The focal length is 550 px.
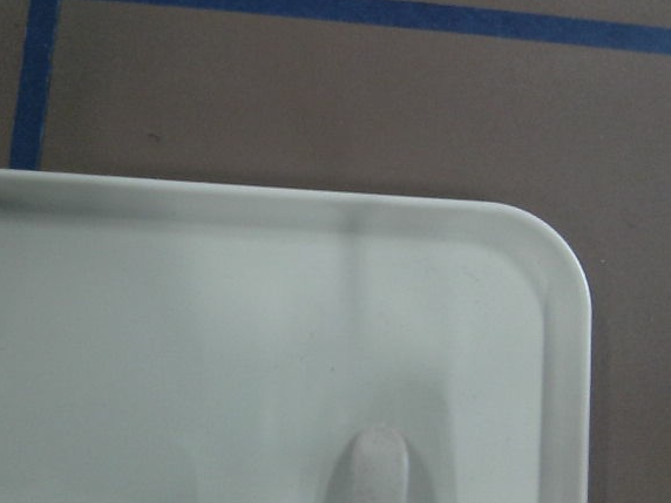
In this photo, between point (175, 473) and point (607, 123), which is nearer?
point (175, 473)

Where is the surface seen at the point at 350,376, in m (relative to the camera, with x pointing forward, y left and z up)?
(0.173, -0.005, -0.040)

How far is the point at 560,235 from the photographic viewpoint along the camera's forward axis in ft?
0.603

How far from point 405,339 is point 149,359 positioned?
0.081 m

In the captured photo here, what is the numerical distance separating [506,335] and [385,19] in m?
0.114

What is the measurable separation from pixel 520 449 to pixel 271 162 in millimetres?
123

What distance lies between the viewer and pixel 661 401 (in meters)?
0.180

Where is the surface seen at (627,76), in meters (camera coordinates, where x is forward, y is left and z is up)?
(0.190, -0.101, 0.061)

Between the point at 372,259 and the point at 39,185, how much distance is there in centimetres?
10.4

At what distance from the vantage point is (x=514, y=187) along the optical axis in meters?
0.184

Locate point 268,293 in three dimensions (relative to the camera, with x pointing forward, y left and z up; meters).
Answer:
(0.175, 0.022, -0.014)

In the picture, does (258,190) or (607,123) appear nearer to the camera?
(258,190)

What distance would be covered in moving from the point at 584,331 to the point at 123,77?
0.561 ft

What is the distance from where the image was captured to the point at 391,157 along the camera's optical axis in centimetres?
18.3

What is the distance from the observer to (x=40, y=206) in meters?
0.171

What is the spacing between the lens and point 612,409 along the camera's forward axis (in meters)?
0.179

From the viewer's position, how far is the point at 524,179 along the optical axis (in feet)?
0.606

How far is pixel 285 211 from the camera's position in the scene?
0.173 m

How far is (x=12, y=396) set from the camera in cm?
16.7

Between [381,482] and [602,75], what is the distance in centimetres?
15.6
